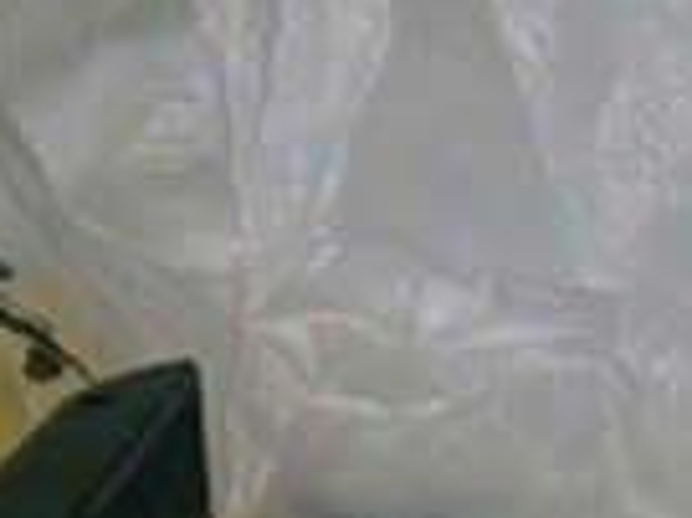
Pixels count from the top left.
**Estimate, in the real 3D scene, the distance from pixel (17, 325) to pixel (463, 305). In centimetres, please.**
roughly 8.6 centimetres

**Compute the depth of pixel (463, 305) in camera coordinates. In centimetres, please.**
roughly 14.1 centimetres

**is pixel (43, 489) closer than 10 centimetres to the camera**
yes

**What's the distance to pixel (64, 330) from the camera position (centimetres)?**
roughly 19.4 centimetres

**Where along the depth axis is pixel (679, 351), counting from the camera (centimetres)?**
roughly 13.2 centimetres

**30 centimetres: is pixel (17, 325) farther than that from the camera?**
no

